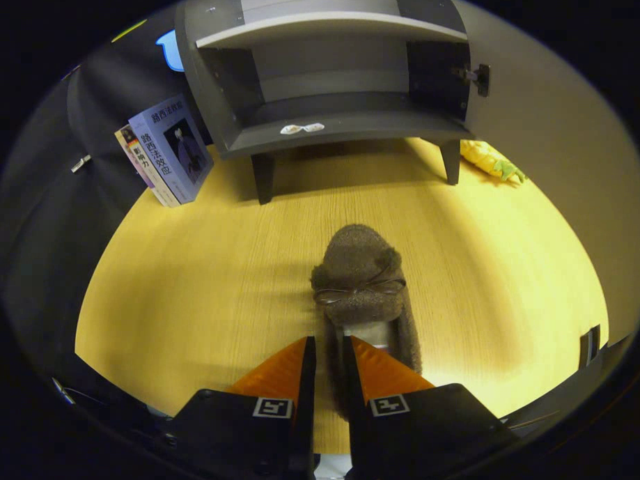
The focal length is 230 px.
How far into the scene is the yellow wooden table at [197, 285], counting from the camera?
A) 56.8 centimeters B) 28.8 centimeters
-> B) 28.8 centimeters
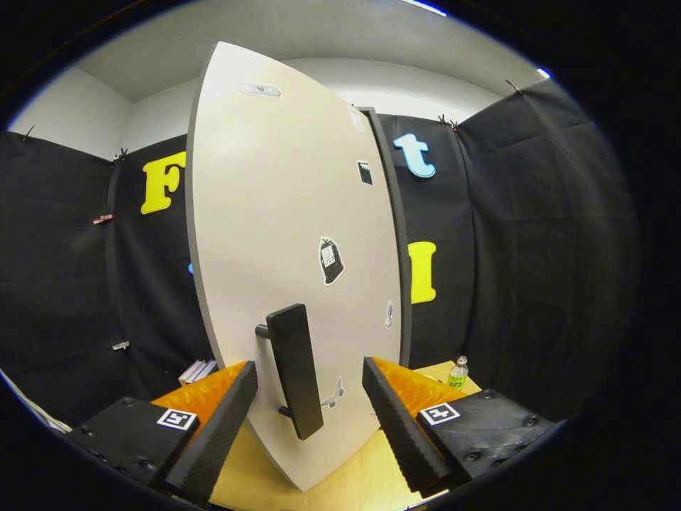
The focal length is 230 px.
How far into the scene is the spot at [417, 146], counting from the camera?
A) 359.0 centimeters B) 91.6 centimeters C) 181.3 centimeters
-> B) 91.6 centimeters
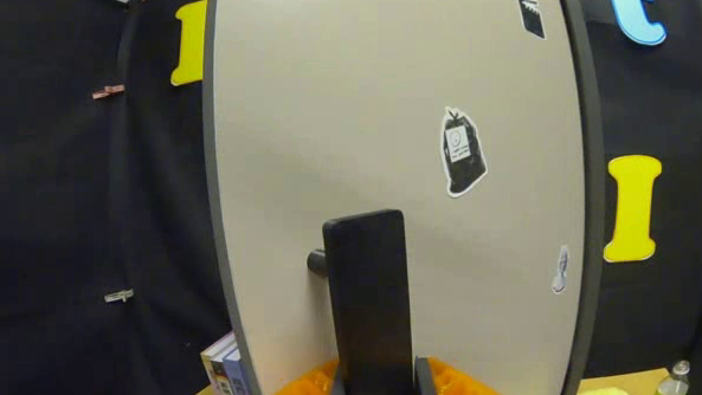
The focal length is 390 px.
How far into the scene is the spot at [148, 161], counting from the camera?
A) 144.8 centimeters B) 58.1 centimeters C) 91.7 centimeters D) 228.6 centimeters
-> C) 91.7 centimeters
